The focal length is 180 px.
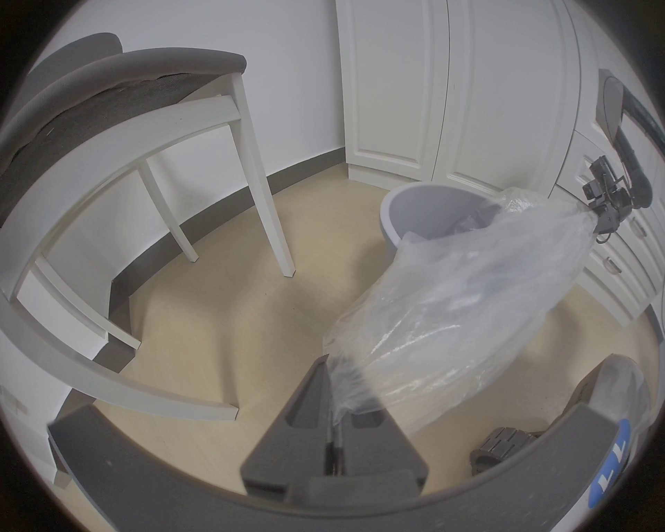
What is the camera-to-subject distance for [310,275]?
0.448 metres

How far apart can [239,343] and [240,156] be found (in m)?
0.355

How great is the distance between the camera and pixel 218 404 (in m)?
0.211

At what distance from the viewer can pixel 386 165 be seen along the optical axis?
65.0 centimetres

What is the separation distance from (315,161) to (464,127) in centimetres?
71.2

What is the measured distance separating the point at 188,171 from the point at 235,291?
457 millimetres

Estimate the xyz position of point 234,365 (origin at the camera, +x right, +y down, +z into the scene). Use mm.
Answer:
(-195, 200, 303)

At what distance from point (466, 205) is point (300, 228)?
47.8cm

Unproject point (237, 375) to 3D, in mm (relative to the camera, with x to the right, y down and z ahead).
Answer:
(-183, 213, 290)

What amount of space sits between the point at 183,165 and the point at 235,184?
0.703 feet

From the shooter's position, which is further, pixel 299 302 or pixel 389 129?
pixel 389 129

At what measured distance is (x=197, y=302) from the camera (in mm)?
409

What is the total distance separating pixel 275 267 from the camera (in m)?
0.476

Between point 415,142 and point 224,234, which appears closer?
point 415,142

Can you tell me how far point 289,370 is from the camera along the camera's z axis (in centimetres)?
29.8

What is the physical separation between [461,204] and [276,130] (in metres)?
0.757

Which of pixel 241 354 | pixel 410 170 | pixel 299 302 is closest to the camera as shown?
pixel 241 354

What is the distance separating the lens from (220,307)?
1.305ft

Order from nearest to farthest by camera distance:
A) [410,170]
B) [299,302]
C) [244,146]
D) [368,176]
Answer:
1. [244,146]
2. [299,302]
3. [410,170]
4. [368,176]

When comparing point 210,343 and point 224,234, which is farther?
point 224,234

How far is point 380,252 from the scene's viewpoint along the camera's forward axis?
0.483 meters

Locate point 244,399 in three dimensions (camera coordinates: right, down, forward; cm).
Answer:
(-16.0, 24.4, 26.0)

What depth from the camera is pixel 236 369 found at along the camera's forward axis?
0.297m
